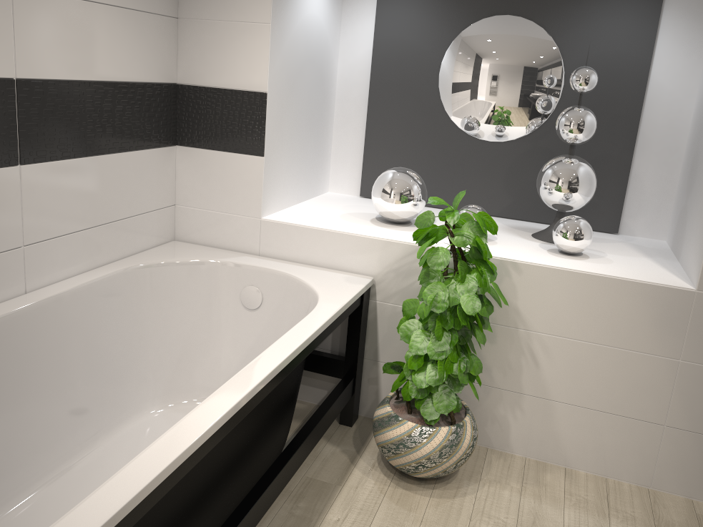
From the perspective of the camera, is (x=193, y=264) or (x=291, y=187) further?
(x=291, y=187)

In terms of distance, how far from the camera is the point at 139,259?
269 centimetres

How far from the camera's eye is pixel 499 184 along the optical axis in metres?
3.28

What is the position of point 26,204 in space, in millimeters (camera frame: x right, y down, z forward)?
(-1106, -200, 2150)

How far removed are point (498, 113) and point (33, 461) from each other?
2.51m

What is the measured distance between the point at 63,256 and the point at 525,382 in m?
1.89

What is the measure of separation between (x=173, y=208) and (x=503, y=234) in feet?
5.10

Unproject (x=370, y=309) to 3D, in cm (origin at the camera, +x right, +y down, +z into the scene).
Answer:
(8, 20, 279)

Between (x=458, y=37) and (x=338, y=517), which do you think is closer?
(x=338, y=517)

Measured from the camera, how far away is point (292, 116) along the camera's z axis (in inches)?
118

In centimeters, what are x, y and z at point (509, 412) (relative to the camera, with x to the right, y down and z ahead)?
(67, 63, 270)

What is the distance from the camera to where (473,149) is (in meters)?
3.28

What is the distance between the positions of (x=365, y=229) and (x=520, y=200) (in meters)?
0.94

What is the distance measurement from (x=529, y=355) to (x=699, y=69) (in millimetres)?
1564

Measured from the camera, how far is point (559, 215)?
2.91 metres

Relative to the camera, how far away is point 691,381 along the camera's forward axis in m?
2.43

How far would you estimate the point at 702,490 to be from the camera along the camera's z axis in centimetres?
252

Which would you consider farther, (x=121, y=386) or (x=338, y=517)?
(x=121, y=386)

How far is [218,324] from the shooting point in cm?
283

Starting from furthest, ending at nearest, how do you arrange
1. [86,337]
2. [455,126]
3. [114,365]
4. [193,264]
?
[455,126]
[193,264]
[114,365]
[86,337]

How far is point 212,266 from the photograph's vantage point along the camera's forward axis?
9.13ft

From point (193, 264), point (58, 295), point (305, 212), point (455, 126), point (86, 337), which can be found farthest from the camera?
point (455, 126)

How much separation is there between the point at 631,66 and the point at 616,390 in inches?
59.5
